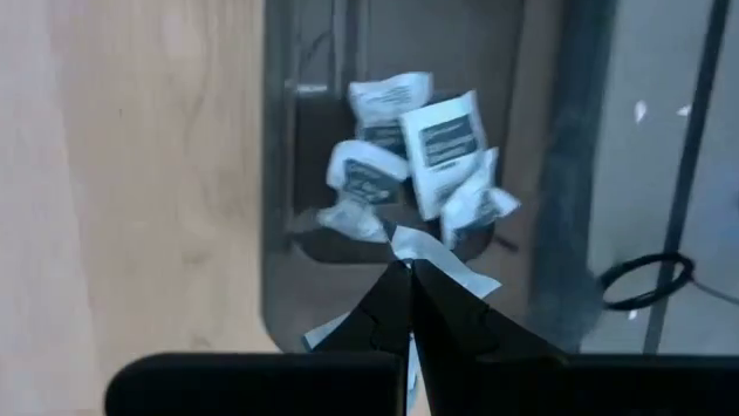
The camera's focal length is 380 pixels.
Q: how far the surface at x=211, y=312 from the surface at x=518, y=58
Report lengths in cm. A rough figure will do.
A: Looks like 21 cm.
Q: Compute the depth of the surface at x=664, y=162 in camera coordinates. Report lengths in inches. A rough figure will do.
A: The depth is 9 in.
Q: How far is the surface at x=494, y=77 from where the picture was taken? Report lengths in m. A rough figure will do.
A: I'd estimate 0.20 m.
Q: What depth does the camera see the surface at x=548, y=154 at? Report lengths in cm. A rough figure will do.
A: Maybe 22 cm.
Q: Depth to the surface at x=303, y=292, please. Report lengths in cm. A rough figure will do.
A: 21 cm.
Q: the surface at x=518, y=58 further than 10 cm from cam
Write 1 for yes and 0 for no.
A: 1
